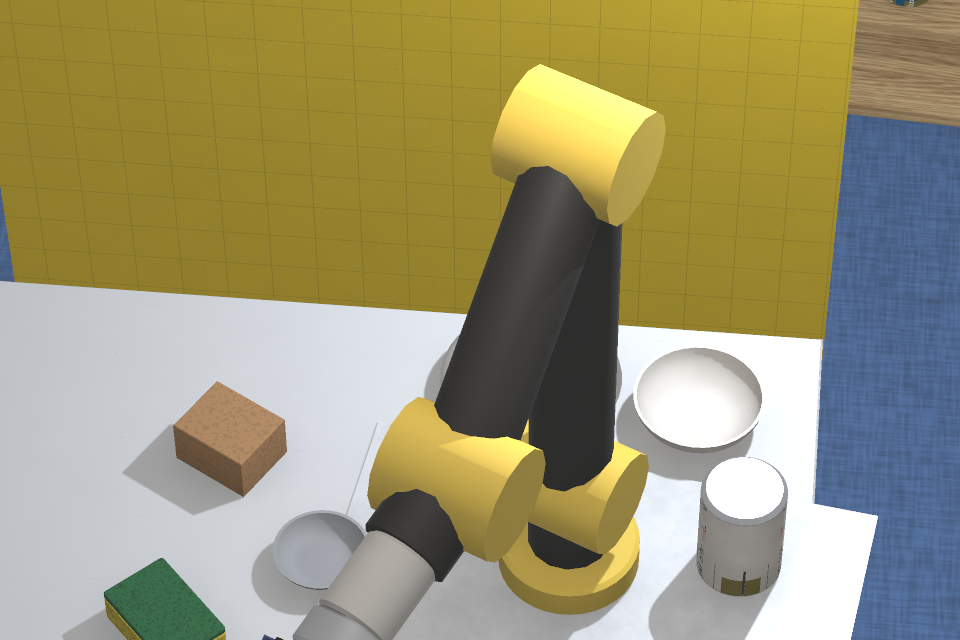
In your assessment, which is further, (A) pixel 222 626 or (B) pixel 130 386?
(B) pixel 130 386

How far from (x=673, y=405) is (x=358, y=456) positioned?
288 millimetres

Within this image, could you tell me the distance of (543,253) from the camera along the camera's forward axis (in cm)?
282.3

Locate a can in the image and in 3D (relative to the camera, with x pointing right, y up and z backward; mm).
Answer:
(741, 526), at (221, -174, -3169)

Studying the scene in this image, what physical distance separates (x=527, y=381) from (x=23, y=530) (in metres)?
0.666

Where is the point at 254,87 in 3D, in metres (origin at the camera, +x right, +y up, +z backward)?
(-0.215, 0.222, -3.580)

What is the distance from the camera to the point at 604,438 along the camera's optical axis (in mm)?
3109

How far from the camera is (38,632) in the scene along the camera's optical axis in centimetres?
323.3

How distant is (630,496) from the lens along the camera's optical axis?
318.6 cm

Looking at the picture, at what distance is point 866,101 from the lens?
472.0 centimetres

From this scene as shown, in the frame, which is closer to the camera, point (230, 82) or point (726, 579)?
point (726, 579)

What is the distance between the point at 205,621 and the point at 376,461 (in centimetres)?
44.4

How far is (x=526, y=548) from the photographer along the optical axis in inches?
127.62

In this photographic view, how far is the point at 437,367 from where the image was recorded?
342.1cm

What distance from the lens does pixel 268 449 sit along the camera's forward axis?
3323 mm

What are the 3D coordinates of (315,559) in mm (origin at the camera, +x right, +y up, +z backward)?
(-143, -209, -3274)

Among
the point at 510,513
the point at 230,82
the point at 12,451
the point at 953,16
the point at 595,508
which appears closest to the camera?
the point at 510,513

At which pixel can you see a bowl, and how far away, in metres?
[699,398], 3.391 metres

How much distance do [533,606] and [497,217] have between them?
0.569m
